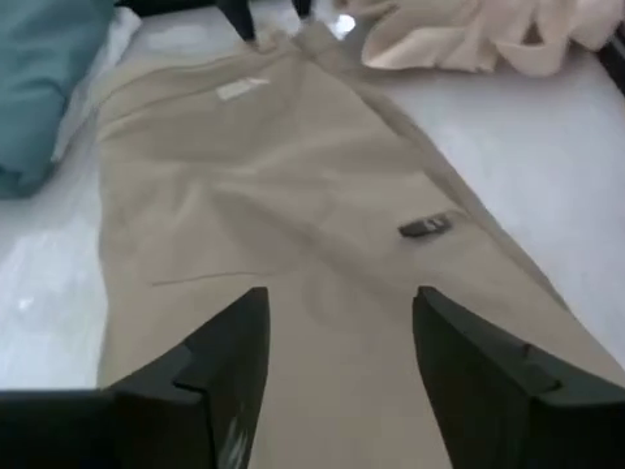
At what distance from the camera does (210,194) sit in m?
0.311

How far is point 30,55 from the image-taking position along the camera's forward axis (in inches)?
14.30

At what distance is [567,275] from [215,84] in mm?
298

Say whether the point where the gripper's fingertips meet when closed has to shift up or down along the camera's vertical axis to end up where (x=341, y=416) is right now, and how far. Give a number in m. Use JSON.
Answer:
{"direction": "down", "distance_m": 0.079}

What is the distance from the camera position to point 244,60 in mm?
365

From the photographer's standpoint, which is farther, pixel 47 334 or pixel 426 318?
pixel 47 334

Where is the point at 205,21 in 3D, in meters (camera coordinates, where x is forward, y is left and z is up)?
(0.467, 0.120, 0.238)

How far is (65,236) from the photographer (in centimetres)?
31.7

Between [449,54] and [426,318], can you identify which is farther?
[449,54]

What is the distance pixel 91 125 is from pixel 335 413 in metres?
0.335

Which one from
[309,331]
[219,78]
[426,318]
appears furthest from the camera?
[219,78]

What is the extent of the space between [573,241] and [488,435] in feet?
0.814

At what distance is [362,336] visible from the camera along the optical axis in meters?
0.251

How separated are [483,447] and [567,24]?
371mm

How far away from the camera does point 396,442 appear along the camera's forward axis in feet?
0.716

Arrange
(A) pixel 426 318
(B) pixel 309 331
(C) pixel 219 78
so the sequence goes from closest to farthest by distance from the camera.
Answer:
(A) pixel 426 318 → (B) pixel 309 331 → (C) pixel 219 78

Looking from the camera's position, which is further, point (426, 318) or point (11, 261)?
point (11, 261)

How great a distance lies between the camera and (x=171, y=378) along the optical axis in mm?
60

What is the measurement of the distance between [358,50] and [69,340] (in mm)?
341

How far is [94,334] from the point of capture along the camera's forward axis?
26.9 cm

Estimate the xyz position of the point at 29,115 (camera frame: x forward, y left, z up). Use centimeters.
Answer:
(33.9, 23.3, 9.8)

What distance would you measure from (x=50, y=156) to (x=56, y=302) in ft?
0.445

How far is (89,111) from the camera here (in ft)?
1.280

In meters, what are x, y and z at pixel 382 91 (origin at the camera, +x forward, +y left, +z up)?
(0.366, -0.060, 0.123)

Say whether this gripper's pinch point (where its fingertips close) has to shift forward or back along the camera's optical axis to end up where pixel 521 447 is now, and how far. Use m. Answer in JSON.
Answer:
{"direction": "back", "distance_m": 0.048}

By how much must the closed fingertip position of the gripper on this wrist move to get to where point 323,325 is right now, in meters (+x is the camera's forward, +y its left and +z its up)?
(0.148, 0.001, -0.036)

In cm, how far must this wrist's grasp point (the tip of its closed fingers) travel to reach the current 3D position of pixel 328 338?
14.9
